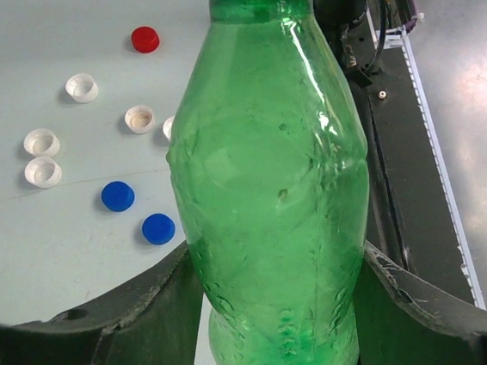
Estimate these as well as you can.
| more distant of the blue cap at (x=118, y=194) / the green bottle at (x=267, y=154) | blue cap |
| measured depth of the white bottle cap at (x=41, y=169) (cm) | 38.7 |
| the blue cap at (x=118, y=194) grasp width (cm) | 3.1 |
